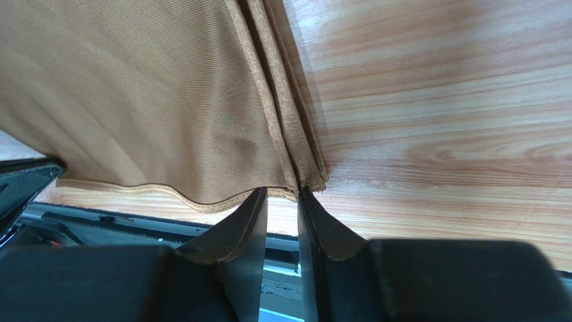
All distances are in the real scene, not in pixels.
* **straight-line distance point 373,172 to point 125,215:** 272 millimetres
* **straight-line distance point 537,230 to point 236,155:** 143 millimetres
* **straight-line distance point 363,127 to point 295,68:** 36 millimetres
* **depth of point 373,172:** 132 millimetres
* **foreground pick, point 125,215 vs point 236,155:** point 236,155
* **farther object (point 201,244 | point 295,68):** point 295,68
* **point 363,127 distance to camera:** 117 millimetres
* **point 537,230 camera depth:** 122 millimetres
